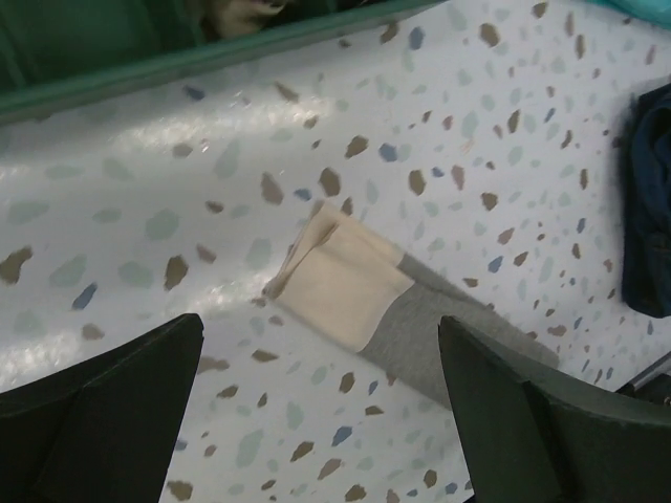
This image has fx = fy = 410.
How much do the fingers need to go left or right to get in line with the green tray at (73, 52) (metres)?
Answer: 0.122 metres left
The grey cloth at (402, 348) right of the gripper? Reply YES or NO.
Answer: YES
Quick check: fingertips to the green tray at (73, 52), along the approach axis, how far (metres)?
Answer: 0.125 metres
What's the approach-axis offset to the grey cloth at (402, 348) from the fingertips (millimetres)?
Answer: 77 millimetres
